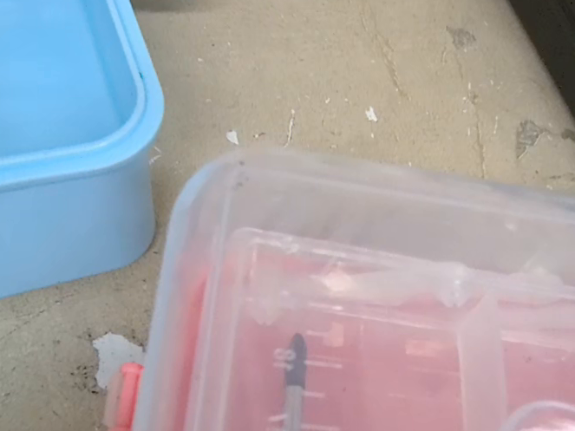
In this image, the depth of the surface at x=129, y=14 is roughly 21.4cm.
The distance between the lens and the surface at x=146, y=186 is 21.3cm.
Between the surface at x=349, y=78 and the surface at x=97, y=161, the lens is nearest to the surface at x=97, y=161.
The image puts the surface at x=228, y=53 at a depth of 31.5cm.
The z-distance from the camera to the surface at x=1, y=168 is 17.7cm.
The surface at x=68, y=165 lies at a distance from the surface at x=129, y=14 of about 6.0cm.
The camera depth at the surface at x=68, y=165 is 18.0cm.
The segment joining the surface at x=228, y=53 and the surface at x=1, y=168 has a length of 16.0cm.
